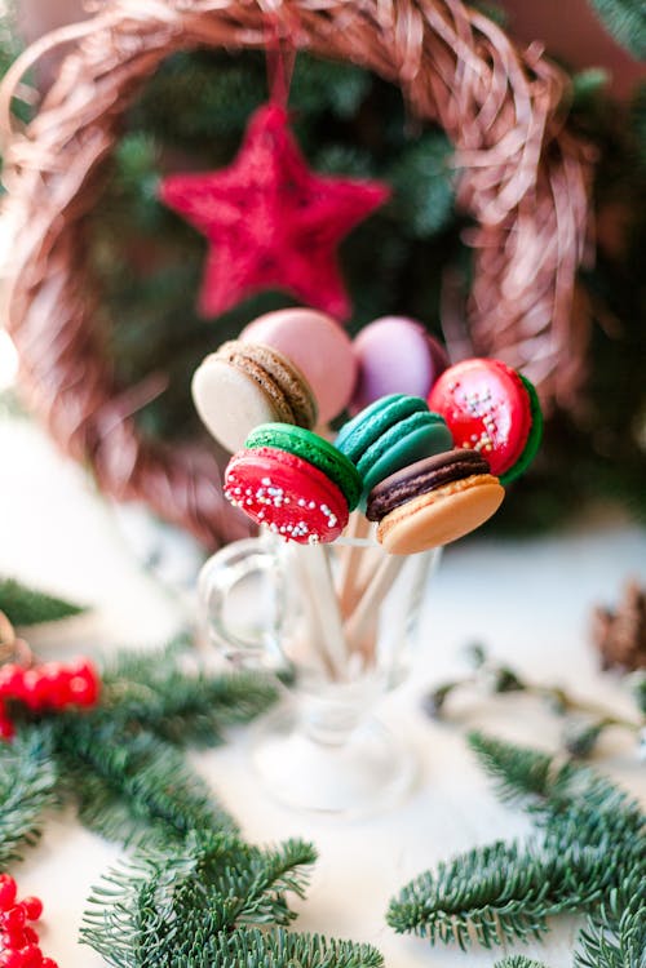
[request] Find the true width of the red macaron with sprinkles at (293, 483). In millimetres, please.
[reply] 46
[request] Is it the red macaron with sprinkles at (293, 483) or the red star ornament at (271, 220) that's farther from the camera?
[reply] red star ornament
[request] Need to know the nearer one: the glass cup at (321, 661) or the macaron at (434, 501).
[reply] macaron
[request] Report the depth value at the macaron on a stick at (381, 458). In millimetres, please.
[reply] 561
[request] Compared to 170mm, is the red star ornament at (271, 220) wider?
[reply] nope
